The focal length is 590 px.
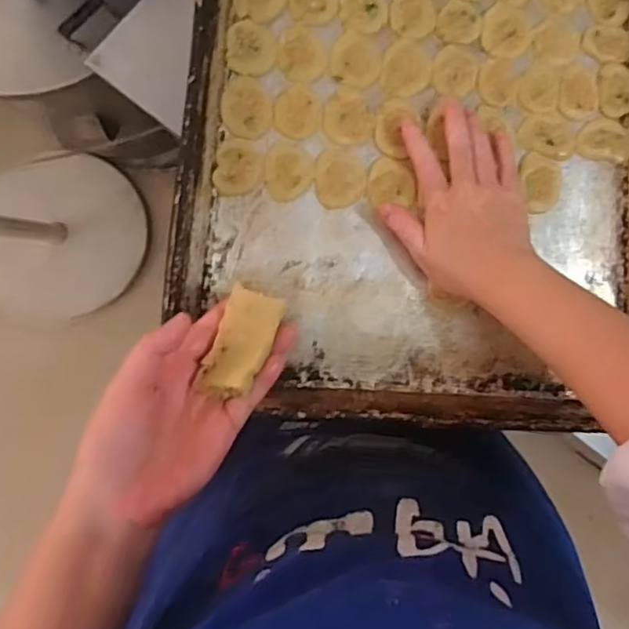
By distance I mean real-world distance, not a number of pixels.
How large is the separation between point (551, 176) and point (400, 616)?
1.232ft

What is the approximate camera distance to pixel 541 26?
1.589 ft

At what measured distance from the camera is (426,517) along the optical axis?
1.398ft

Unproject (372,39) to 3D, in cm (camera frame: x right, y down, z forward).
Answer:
(5.0, -24.2, 48.8)

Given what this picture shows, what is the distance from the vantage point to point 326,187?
496mm

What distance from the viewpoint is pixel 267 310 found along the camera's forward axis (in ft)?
1.335

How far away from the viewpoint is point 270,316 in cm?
40.5

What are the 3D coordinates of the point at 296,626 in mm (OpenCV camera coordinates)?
(-5, 124, 265)

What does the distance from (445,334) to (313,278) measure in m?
0.123

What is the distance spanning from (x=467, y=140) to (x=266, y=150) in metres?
0.169

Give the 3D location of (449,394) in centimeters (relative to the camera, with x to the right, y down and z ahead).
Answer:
(11.6, 6.6, 50.6)

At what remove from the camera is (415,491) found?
17.84 inches

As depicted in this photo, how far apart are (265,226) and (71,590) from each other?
10.68 inches

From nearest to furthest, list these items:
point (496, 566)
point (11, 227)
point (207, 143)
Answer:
point (496, 566), point (207, 143), point (11, 227)

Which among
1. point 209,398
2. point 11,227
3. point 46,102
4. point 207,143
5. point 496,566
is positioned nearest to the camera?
point 496,566

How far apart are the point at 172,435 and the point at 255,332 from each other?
8.0 centimetres

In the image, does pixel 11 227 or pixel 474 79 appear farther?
pixel 11 227

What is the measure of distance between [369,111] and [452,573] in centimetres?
35.3

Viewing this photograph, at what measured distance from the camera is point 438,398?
500 millimetres

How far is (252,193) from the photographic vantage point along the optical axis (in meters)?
0.496

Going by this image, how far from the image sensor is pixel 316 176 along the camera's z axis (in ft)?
1.625

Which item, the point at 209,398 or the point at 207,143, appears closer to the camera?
the point at 209,398

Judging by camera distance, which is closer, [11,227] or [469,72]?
[469,72]
